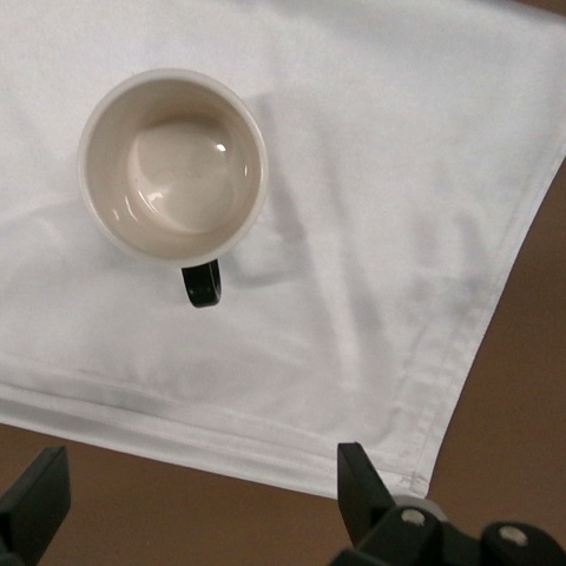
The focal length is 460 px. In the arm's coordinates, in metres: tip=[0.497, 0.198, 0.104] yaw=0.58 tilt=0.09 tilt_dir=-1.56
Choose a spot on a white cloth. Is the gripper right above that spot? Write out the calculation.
White cloth: pixel (310, 344)
Going straight down, the gripper lands at: (226, 332)
Gap right in the image ≈ 0.056 m
Gap up in the image ≈ -0.009 m
Image right, in the arm's axes = (cos(yaw), sin(yaw)) = (cos(0.58), sin(0.58)) = (0.836, 0.548)
Image up, in the arm's axes = (-sin(yaw), cos(yaw)) = (-0.548, 0.836)
Move = gap right · image right + gap up · image up = 0.056 · (0.836, 0.548) + (-0.009) · (-0.548, 0.836) = (0.052, 0.023) m
Goal = tip + move = (0.497, 0.198) + (0.052, 0.023) = (0.549, 0.221) m
Distance to move = √(0.052² + 0.023²) = 0.057 m
Lined up (within 0.02 m)? 0.057 ≥ 0.02, so no
